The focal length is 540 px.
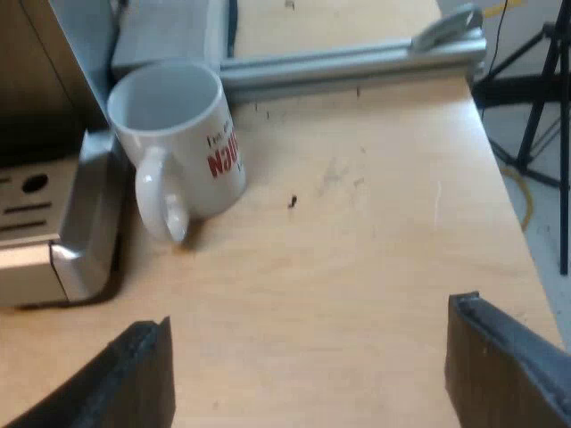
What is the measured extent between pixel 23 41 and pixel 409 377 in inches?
13.25

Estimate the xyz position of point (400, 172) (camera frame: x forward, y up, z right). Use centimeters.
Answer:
(43.7, 4.1, 8.5)

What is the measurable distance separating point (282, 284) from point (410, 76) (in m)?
0.24

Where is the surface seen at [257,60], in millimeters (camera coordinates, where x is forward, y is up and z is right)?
(503, 151, -33)

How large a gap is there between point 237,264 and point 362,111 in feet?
0.62

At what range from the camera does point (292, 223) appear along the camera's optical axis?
41.6cm

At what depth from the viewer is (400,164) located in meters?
0.44

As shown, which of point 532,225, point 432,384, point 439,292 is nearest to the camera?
point 432,384

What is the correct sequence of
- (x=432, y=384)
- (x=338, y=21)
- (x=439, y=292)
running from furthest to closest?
(x=338, y=21) → (x=439, y=292) → (x=432, y=384)

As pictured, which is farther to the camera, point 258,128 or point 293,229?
point 258,128

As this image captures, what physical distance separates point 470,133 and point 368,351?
218mm

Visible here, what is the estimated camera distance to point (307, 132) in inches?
18.90

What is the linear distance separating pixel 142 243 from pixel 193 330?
0.09 m

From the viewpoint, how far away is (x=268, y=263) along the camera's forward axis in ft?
1.29

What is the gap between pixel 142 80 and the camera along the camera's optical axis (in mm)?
404

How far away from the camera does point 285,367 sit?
34.2 cm

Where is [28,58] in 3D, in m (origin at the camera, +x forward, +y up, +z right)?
(0.384, 0.116, -0.185)

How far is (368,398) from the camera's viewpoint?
0.32 metres

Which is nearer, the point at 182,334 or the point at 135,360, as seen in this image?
the point at 135,360

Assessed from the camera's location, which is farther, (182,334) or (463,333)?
(182,334)

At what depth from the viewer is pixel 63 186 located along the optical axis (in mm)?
388

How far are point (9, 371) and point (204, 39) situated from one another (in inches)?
11.36

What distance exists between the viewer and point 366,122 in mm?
479
